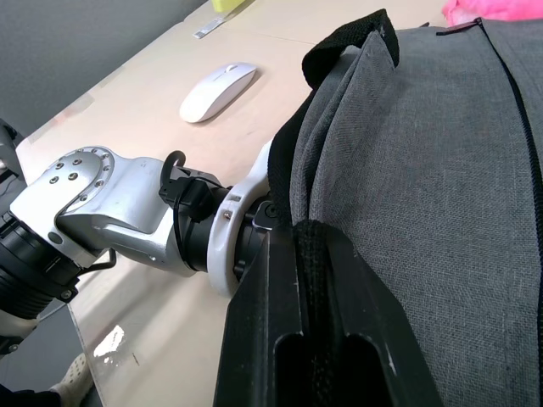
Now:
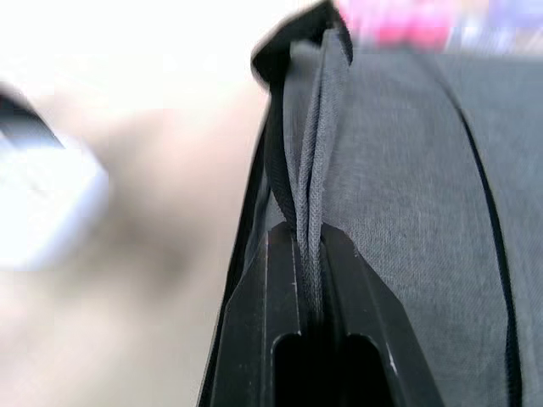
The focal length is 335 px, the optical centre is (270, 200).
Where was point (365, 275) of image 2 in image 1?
on the gripper
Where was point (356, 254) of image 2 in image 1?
on the gripper
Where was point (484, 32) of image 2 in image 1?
out of view
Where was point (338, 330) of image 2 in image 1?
on the gripper
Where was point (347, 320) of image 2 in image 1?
on the gripper
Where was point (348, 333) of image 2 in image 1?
on the gripper
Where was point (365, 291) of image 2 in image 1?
on the gripper
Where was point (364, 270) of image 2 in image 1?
on the gripper
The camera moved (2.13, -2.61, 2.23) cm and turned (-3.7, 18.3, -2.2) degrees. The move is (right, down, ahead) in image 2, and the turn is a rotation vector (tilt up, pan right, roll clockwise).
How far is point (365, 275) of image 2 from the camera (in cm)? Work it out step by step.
Same point in image 1: it moves with the camera, so can't triangulate
Estimated depth ~ 6.8 cm
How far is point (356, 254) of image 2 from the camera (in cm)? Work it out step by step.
Same point in image 1: it moves with the camera, so can't triangulate
Estimated depth ~ 7.4 cm
